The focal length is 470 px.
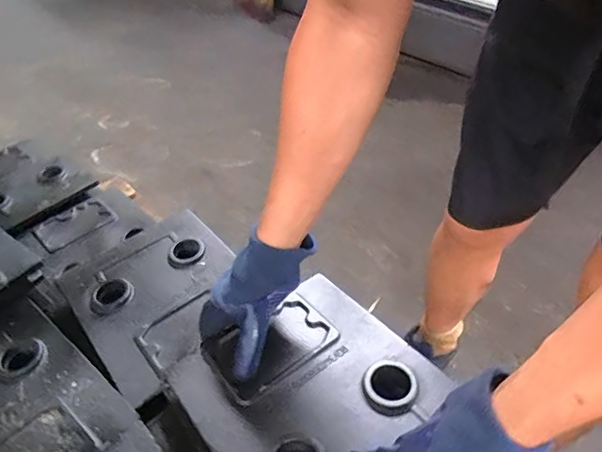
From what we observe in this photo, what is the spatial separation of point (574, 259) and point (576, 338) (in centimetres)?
81.4

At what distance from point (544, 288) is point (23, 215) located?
1024mm

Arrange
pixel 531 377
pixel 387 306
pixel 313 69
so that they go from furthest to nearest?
pixel 387 306
pixel 313 69
pixel 531 377

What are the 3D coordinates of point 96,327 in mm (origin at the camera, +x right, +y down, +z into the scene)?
(-250, 124, 573)

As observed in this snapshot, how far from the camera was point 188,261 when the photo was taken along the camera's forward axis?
2.119 ft

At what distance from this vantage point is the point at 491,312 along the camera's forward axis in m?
0.994

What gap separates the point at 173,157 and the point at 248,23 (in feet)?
2.887

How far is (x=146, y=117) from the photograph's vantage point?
4.895ft

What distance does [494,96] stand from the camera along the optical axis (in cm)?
50.0

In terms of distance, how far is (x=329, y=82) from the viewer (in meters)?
0.383

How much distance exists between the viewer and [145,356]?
1.792 ft

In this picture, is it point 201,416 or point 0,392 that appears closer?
point 201,416

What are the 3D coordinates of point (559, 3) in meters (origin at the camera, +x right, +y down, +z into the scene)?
(0.231, -0.198, 0.419)

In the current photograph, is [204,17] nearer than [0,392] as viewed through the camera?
No

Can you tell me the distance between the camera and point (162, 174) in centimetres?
126.2

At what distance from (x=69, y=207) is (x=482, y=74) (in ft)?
2.301

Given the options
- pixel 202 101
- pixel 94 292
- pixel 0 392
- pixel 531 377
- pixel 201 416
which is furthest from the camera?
pixel 202 101

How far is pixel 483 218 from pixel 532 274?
58.1 cm

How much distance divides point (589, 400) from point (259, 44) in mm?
1834

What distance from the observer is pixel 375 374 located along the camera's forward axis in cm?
44.9

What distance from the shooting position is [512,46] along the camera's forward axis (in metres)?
0.466

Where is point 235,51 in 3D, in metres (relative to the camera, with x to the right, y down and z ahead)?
(-0.257, -0.687, 1.853)
